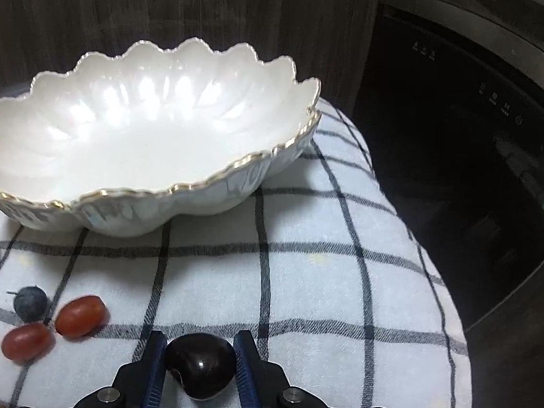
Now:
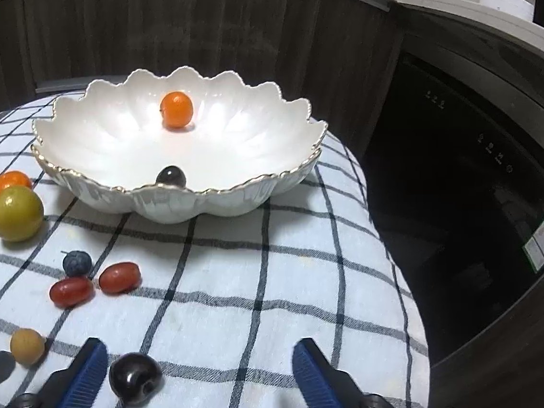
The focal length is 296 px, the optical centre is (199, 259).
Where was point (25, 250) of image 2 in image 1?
out of view
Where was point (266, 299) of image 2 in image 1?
[274, 320]
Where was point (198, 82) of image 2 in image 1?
[159, 56]
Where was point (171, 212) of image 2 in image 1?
[130, 224]
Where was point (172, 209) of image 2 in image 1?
[129, 220]
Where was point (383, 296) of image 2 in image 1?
[415, 291]
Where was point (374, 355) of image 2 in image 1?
[414, 373]
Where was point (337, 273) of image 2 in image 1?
[357, 270]
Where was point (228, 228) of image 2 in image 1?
[213, 228]
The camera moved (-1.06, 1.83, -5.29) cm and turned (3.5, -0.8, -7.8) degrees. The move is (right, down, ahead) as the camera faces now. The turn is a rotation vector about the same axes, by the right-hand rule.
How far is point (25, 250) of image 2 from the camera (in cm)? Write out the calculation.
Same point in image 1: out of view, so can't triangulate
Depth ≈ 21.8 cm
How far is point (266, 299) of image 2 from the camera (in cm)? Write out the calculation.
Same point in image 1: (274, 320)
Lens distortion: small
With the camera's turn undone = (274, 320) rotated by (-3.5, 0.8, 7.8) degrees = (269, 349)
Shift in y = 349 − 299 = 50 px
Pixels from centre = 349 − 259 = 90 px
Depth = (focal length × move down − pixels from centre × move ahead) / shift = (296 × 1.83 − 90 × (-5.29)) / 50 = (541.68 − (-476.1)) / 50 = 1017.78 / 50 = 20.4 cm
